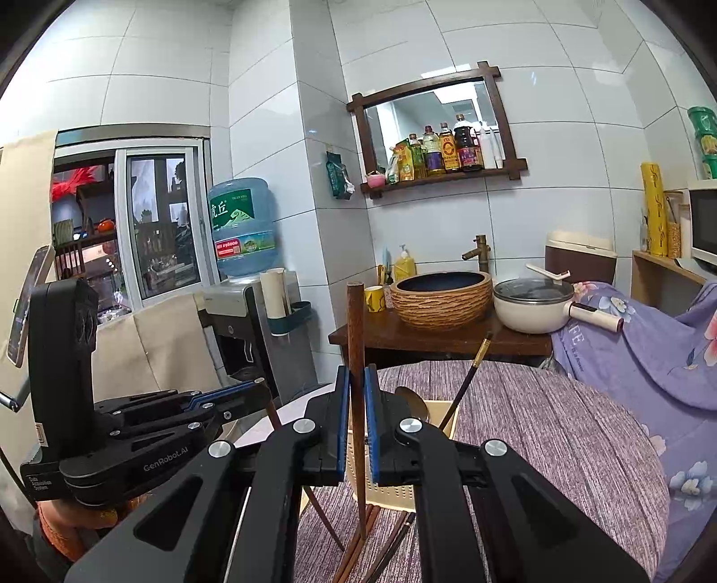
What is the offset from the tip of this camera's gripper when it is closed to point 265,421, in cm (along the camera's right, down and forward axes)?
(-20.5, 22.5, 41.2)

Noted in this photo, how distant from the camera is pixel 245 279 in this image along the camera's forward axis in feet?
3.30

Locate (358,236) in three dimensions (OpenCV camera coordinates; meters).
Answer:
(0.000, -0.305, 1.248)

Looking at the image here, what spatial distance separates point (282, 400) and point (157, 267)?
0.78m

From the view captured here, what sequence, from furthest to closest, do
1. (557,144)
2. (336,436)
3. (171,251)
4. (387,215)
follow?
1. (387,215)
2. (171,251)
3. (557,144)
4. (336,436)

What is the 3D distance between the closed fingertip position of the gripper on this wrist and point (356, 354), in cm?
1.7

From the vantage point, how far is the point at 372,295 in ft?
4.02

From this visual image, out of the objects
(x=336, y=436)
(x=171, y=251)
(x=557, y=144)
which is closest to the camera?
(x=336, y=436)

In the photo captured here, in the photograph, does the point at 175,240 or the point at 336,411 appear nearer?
the point at 336,411

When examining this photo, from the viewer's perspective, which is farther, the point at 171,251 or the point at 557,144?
the point at 171,251

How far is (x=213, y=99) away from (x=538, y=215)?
5.426 ft

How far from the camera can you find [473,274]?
101.7 centimetres

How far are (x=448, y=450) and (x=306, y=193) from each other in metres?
1.06

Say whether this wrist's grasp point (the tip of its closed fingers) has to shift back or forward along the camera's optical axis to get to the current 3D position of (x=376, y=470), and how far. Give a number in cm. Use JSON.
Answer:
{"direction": "back", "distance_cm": 6.6}

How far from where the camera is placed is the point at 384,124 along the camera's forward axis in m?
1.15

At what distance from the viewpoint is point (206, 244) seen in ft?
3.67

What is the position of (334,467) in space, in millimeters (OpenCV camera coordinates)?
(-6, 43, 63)

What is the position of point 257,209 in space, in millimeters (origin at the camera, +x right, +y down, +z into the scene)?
(-386, -357, 967)

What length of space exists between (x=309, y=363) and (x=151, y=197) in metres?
1.05

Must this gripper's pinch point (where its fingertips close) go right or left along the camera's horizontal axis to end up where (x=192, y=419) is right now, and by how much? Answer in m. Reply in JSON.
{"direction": "left", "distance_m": 0.088}

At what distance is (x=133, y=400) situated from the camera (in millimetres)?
133

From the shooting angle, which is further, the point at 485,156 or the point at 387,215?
the point at 387,215

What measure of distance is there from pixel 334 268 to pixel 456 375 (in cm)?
66.4

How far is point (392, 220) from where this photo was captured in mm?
1272

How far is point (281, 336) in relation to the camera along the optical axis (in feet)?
3.23

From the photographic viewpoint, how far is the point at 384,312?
47.73 inches

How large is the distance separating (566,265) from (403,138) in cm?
90.7
